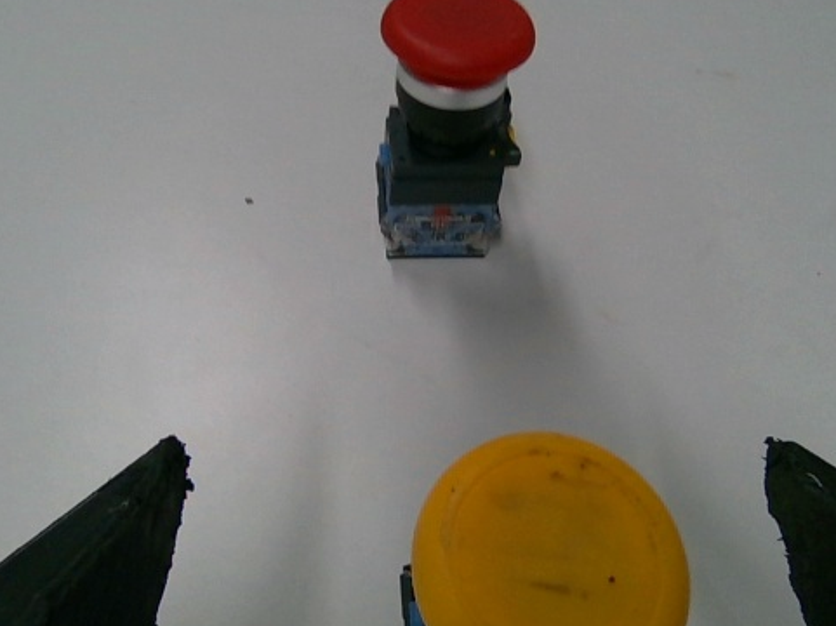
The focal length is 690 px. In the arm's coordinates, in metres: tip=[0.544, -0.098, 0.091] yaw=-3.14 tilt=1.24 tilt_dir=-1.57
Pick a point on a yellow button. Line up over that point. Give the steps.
Yellow button: pixel (551, 567)
Spot straight below the gripper: (462, 461)
Error right in the picture ~ 0.011 m
Error up in the picture ~ -0.015 m
Picture right, in the arm's axes = (cos(yaw), sin(yaw)) = (cos(-3.14), sin(-3.14)) = (-1.000, -0.002)
Picture up, in the arm's axes = (-sin(yaw), cos(yaw)) = (0.002, -1.000)
Move = error right * picture right + error up * picture up = 0.011 * (-1.000, -0.002) + (-0.015) * (0.002, -1.000) = (-0.011, 0.015) m
Target = tip + move = (0.544, -0.098) + (-0.011, 0.015) = (0.533, -0.083) m
Distance to move = sqrt((-0.011)**2 + 0.015**2) = 0.019 m
Lined up before the move (within 0.02 m)? 0.019 < 0.02, so yes
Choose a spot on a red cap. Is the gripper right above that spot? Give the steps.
Red cap: pixel (459, 35)
Spot straight below the gripper: (462, 461)
Error right in the picture ~ 0.002 m
Error up in the picture ~ 0.104 m
Picture right, in the arm's axes = (cos(yaw), sin(yaw)) = (cos(-3.14), sin(-3.14)) = (-1.000, -0.002)
Picture up, in the arm's axes = (-sin(yaw), cos(yaw)) = (0.002, -1.000)
Move = error right * picture right + error up * picture up = 0.002 * (-1.000, -0.002) + 0.104 * (0.002, -1.000) = (-0.002, -0.104) m
Target = tip + move = (0.544, -0.098) + (-0.002, -0.104) = (0.542, -0.202) m
Distance to move = sqrt((-0.002)**2 + (-0.104)**2) = 0.104 m
Lined up (within 0.02 m)? 0.104 >= 0.02, so no
